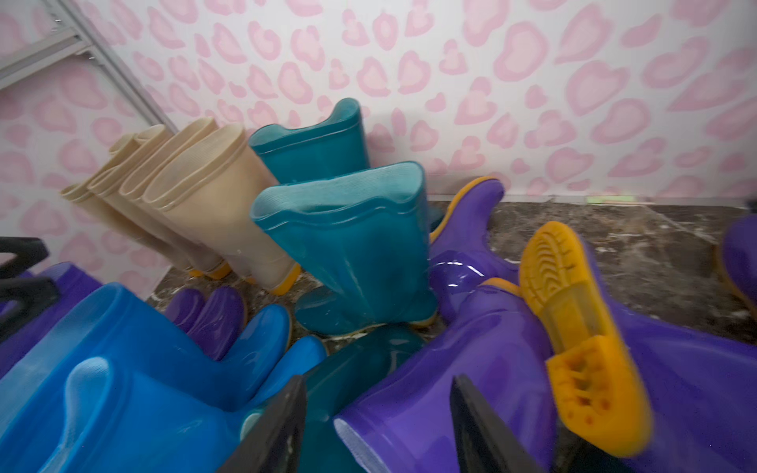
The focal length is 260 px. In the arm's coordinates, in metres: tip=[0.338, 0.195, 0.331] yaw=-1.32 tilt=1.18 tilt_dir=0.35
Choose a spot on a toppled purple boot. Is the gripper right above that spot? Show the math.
Toppled purple boot: at (410, 402)
Going straight down, the gripper lands at: (422, 437)
Error right in the image ~ -0.007 m
Error up in the image ~ 0.024 m
Image right, in the arm's axes = (cos(yaw), sin(yaw)) = (cos(-1.32), sin(-1.32)) = (0.248, -0.969)
Image up, in the arm's axes = (-sin(yaw), cos(yaw)) = (0.969, 0.248)
Move = error right * image right + error up * image up = -0.007 * (0.248, -0.969) + 0.024 * (0.969, 0.248) = (0.022, 0.013) m
Goal = tip + move = (0.338, 0.195) + (0.022, 0.013) = (0.360, 0.208) m
Length of the move = sqrt(0.022**2 + 0.013**2) = 0.026 m
Lined up (within 0.02 m)? 0.026 >= 0.02, so no
